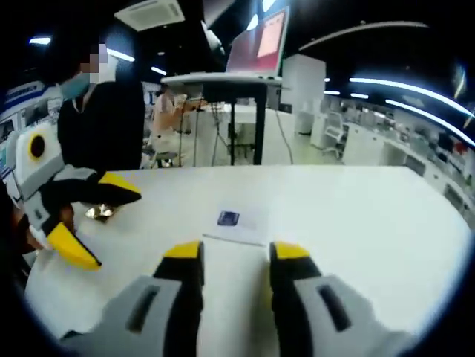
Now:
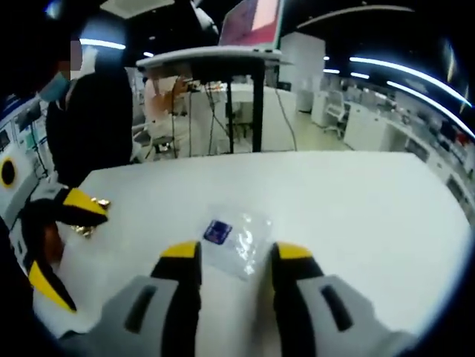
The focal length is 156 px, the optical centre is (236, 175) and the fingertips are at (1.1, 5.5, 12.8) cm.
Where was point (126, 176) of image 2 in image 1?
[140, 178]
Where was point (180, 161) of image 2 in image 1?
[191, 169]
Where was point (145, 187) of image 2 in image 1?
[159, 188]
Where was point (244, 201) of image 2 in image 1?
[246, 204]
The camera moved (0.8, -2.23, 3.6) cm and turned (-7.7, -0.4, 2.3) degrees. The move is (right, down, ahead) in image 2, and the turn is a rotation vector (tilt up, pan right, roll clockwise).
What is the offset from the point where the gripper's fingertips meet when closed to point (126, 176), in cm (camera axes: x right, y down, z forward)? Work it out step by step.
Same point in image 1: (140, 178)
Lens distortion: too large to triangulate
Depth ≈ 21.3 cm
Right of the camera ≈ -18.4 cm
Down from the camera ≈ 0.1 cm
From the fingertips = (right, down, depth) - fingertips = (-18.4, 0.1, 21.3) - (1.1, 5.5, 12.8) = (-19.5, -5.4, 8.5) cm
Between the fingers? no
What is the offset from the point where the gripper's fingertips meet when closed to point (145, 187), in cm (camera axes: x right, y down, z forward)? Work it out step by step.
Same point in image 1: (159, 188)
Lens distortion: too large to triangulate
Depth ≈ 19.1 cm
Right of the camera ≈ -12.7 cm
Down from the camera ≈ 1.7 cm
From the fingertips = (right, down, depth) - fingertips = (-12.7, 1.7, 19.1) - (1.1, 5.5, 12.8) = (-13.8, -3.8, 6.3) cm
Between the fingers? no
